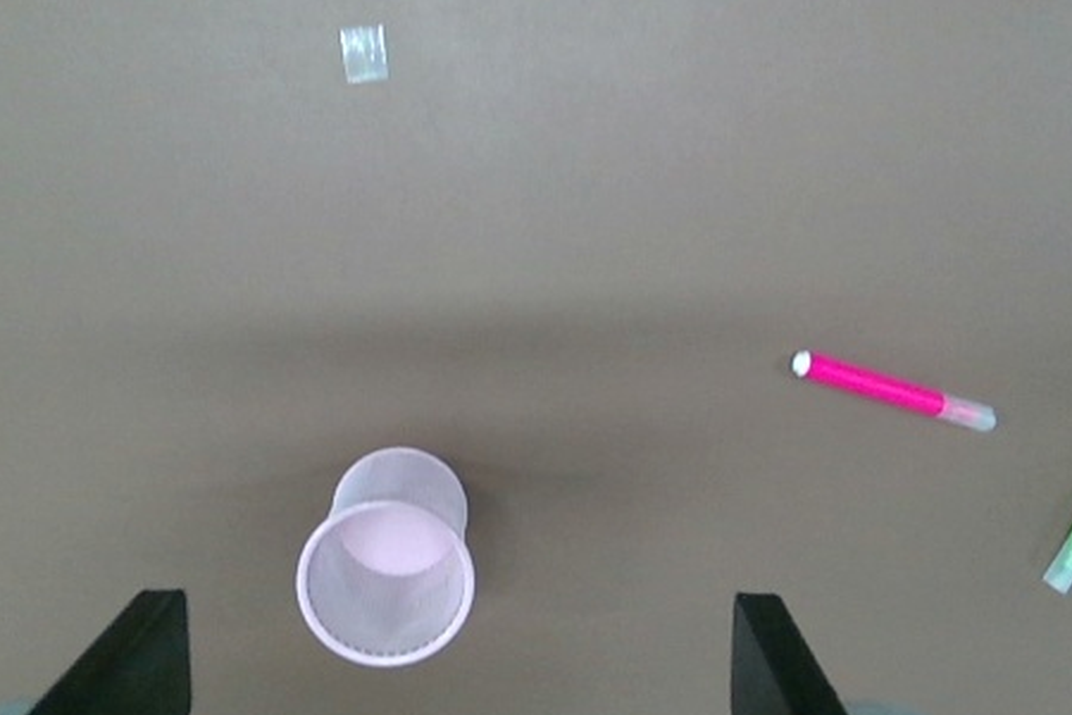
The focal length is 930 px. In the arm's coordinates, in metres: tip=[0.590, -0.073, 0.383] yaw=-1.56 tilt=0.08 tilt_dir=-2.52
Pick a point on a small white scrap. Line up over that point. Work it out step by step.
Small white scrap: pixel (363, 51)
Going straight down, the gripper lands at: (476, 273)
Gap right in the picture ≈ -0.062 m
Gap up in the picture ≈ 0.129 m
Picture right, in the arm's axes = (cos(yaw), sin(yaw)) = (cos(-1.56), sin(-1.56)) = (0.011, -1.000)
Picture up, in the arm's axes = (-sin(yaw), cos(yaw)) = (1.000, 0.011)
Move = gap right * picture right + gap up * picture up = -0.062 * (0.011, -1.000) + 0.129 * (1.000, 0.011) = (0.128, 0.063) m
Goal = tip + move = (0.590, -0.073) + (0.128, 0.063) = (0.718, -0.010) m
Distance to move = sqrt(0.128^2 + 0.063^2) = 0.143 m
Lined up already (within 0.02 m)? 0.143 >= 0.02, so no
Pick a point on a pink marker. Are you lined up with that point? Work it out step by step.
Pink marker: pixel (818, 368)
Going straight down, the gripper lands at: (476, 273)
Gap right in the picture ≈ 0.203 m
Gap up in the picture ≈ -0.061 m
Picture right, in the arm's axes = (cos(yaw), sin(yaw)) = (cos(-1.56), sin(-1.56)) = (0.011, -1.000)
Picture up, in the arm's axes = (-sin(yaw), cos(yaw)) = (1.000, 0.011)
Move = gap right * picture right + gap up * picture up = 0.203 * (0.011, -1.000) + (-0.061) * (1.000, 0.011) = (-0.059, -0.204) m
Goal = tip + move = (0.590, -0.073) + (-0.059, -0.204) = (0.531, -0.277) m
Distance to move = sqrt((-0.059)^2 + (-0.204)^2) = 0.212 m
Lined up (within 0.02 m)? 0.212 >= 0.02, so no
